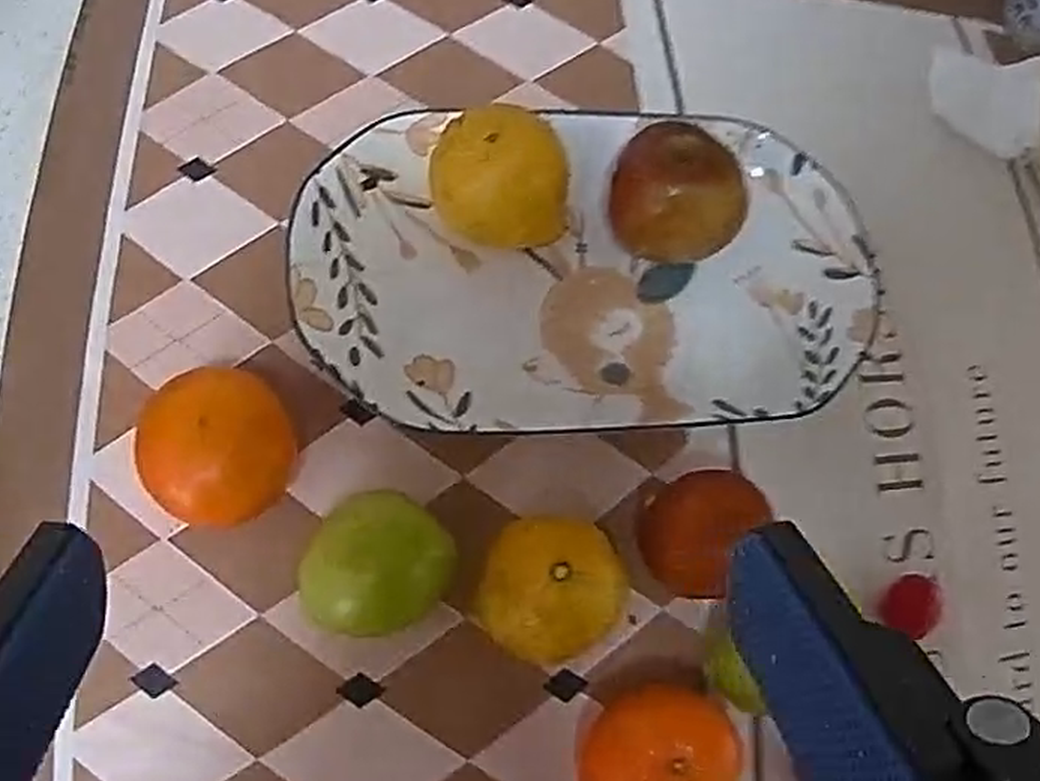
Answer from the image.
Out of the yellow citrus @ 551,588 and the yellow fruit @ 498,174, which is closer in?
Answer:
the yellow citrus
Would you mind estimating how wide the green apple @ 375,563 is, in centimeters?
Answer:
about 5.9 cm
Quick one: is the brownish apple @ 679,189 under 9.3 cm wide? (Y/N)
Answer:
Y
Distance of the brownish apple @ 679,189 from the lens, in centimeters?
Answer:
about 37.4 cm
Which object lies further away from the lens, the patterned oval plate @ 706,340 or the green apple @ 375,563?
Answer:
the patterned oval plate
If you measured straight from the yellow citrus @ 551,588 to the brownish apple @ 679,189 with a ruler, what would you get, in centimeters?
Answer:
about 17.2 cm
